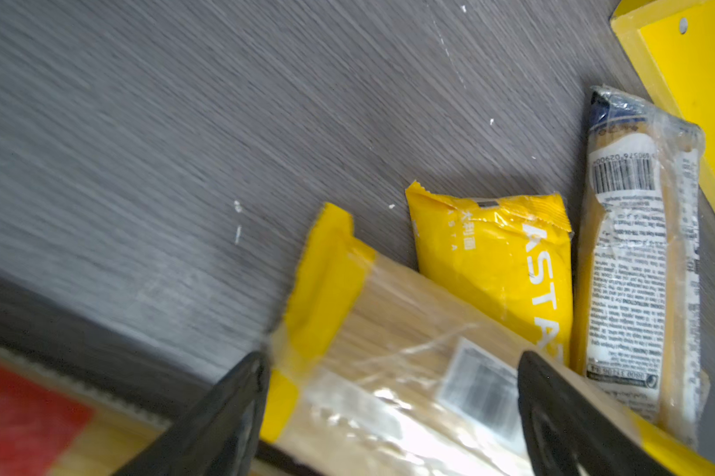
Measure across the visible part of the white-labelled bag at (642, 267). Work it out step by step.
True size ≈ 6.5 cm
Opposite edges: (578, 263), (698, 271)
Apparent size = √((698 - 578)² + (271 - 263)²) = 120 px
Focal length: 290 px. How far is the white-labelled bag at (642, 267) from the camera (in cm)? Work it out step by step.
Distance = focal length × true size / apparent size = 290 × 6.5 / 120 = 15.7 cm
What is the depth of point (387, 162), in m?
0.144
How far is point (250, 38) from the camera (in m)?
0.118
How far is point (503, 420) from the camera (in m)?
0.106
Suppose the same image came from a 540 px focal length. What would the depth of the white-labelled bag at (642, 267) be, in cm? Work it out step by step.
Distance = focal length × true size / apparent size = 540 × 6.5 / 120 = 29.2 cm
